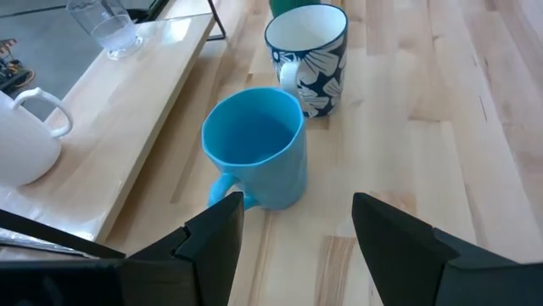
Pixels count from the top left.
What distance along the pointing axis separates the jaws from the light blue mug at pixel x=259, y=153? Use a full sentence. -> The forward offset of the light blue mug at pixel x=259, y=153 from the gripper's fingertips along the gripper's axis is 0.194 meters.
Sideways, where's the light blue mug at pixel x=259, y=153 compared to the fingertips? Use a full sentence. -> Lining my fingers up with the light blue mug at pixel x=259, y=153 takes a sideways move of 0.027 meters to the left.
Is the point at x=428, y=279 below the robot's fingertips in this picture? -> Yes.
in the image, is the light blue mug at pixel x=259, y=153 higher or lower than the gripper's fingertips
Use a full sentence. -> The light blue mug at pixel x=259, y=153 is higher in the image.
